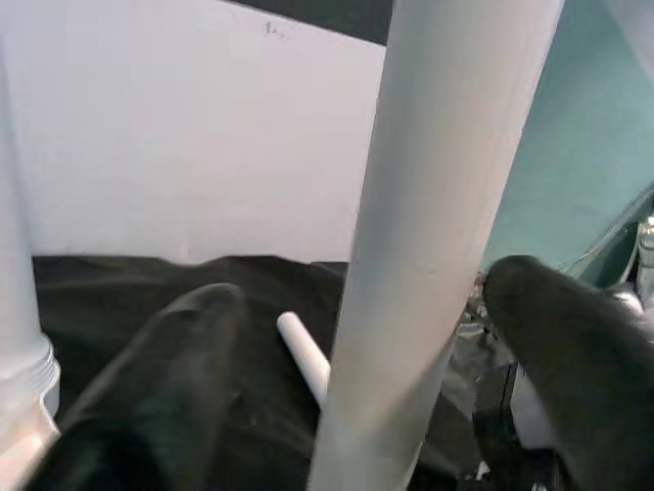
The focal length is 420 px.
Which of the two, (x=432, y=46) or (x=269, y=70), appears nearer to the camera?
(x=432, y=46)

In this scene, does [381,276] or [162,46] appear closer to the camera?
[381,276]

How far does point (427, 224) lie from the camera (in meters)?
0.081

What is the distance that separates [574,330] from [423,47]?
0.056m

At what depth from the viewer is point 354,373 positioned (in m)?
0.096

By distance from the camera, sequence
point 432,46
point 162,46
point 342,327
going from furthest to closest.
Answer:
point 162,46 > point 342,327 > point 432,46

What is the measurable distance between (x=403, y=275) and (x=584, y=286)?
0.034 meters

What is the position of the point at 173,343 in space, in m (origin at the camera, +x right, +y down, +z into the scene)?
(-0.027, 0.017, 0.072)

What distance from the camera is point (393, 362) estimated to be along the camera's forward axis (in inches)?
3.62

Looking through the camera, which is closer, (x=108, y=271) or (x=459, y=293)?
(x=459, y=293)

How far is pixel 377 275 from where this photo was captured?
0.088 m

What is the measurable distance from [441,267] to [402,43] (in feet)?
0.142

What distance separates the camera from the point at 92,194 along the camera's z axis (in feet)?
1.560

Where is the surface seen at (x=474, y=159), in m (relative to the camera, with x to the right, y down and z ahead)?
(0.027, -0.016, 0.077)

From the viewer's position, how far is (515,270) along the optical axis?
9.2cm

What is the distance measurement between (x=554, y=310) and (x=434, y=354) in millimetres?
28

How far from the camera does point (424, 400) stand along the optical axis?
3.86 inches

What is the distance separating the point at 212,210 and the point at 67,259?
18.1cm

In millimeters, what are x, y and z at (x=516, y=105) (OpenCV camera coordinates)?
(34, -25, 75)

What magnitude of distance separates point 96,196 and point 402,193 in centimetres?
49.2

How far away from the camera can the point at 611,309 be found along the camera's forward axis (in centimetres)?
7.0

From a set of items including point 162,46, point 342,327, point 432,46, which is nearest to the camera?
point 432,46

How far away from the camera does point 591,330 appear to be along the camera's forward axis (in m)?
0.069
